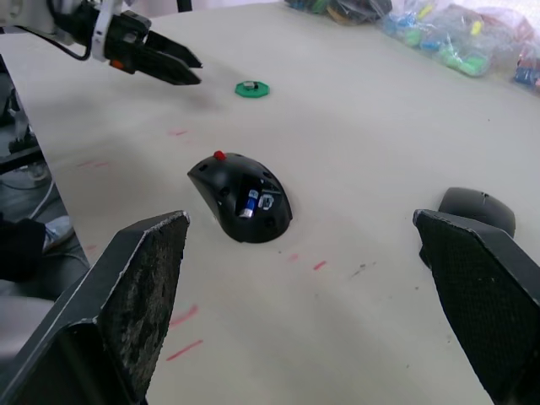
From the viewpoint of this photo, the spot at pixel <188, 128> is thirty-eight centimetres away.
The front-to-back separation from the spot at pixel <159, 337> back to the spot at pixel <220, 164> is twenty centimetres.
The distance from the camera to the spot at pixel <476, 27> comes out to fifty-six centimetres.
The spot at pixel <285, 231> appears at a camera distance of twenty-seven centimetres.
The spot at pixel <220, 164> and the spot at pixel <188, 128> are twelve centimetres apart.
